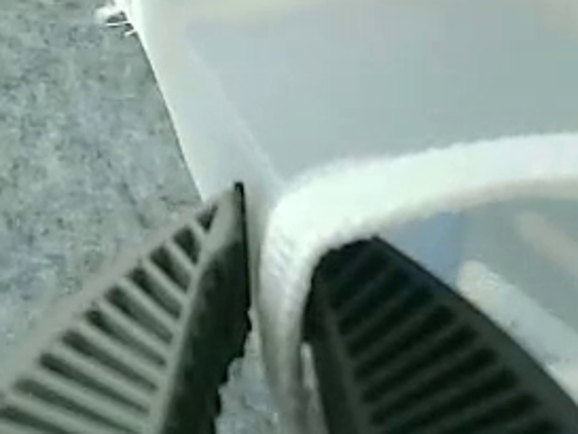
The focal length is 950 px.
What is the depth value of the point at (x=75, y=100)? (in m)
0.284 m
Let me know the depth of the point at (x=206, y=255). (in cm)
11.9 cm
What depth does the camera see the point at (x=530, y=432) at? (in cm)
8.9 cm
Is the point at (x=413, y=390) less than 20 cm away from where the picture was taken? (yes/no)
yes
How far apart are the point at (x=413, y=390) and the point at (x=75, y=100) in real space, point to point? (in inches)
8.2 in
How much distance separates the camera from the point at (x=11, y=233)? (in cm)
28.1 cm
